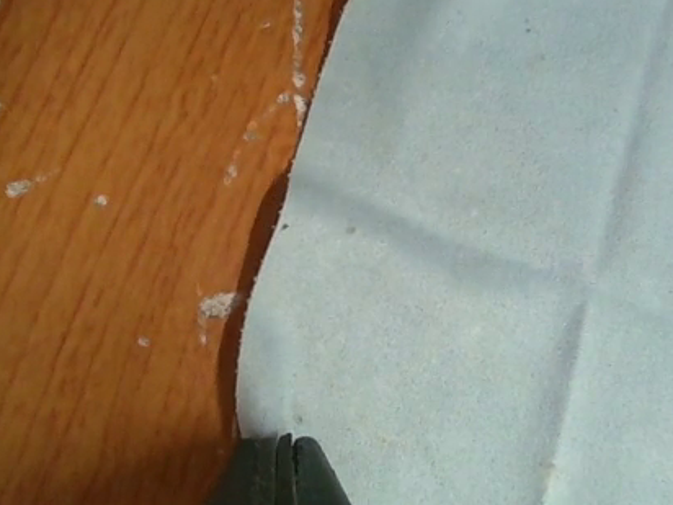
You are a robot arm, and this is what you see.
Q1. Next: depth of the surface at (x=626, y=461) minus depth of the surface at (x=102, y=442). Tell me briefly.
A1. By about 2.2 centimeters.

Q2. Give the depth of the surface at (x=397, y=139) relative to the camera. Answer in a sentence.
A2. Its depth is about 10.6 centimeters.

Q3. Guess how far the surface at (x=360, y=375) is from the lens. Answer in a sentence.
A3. The surface at (x=360, y=375) sits about 10.2 centimeters away.

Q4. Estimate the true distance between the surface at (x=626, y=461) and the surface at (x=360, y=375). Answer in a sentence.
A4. They're about 4.9 centimeters apart.

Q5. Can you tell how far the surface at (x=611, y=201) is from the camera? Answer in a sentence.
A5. The depth is 11.8 centimeters.

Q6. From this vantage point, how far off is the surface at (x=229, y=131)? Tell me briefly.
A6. Approximately 10.1 centimeters.

